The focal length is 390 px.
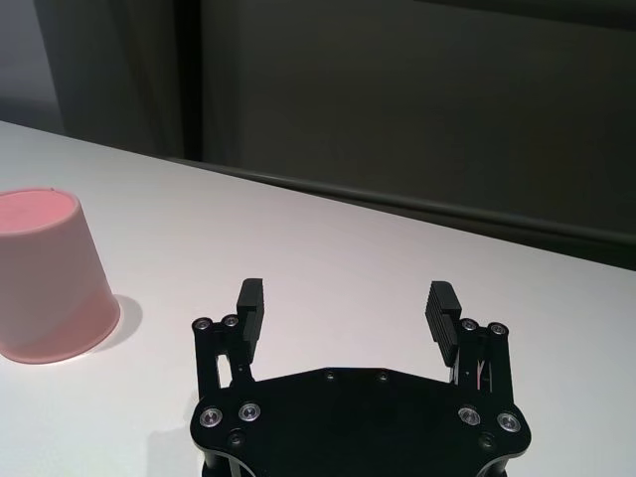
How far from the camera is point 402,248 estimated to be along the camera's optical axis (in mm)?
368

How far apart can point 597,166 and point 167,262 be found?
0.886 m

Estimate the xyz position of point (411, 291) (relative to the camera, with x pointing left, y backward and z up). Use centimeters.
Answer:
(-7.4, -31.6, -3.9)

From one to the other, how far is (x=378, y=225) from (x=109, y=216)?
256 millimetres

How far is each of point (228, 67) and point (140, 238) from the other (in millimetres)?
629

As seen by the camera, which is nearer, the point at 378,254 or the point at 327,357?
the point at 327,357

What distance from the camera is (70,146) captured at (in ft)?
1.557

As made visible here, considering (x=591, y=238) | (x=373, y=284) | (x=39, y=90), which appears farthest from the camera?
(x=591, y=238)

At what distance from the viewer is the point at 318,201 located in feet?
1.403

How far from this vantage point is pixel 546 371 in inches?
10.28

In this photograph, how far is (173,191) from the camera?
1.340 feet

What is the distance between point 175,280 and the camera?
0.963 feet

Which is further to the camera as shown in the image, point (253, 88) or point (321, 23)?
point (253, 88)

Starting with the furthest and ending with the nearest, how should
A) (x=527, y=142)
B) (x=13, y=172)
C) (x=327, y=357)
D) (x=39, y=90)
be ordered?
(x=527, y=142)
(x=39, y=90)
(x=13, y=172)
(x=327, y=357)

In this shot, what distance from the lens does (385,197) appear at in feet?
2.451

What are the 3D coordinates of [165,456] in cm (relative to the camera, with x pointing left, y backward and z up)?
(7.4, -18.6, -10.2)

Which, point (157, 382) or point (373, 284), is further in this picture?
point (373, 284)

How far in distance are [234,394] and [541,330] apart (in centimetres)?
26.8

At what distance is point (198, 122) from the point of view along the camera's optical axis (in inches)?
36.99

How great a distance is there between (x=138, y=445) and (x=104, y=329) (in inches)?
3.16

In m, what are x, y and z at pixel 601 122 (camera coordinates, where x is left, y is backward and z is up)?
(-0.559, -0.769, 0.238)

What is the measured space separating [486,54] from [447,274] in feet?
1.926

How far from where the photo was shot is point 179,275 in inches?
11.75
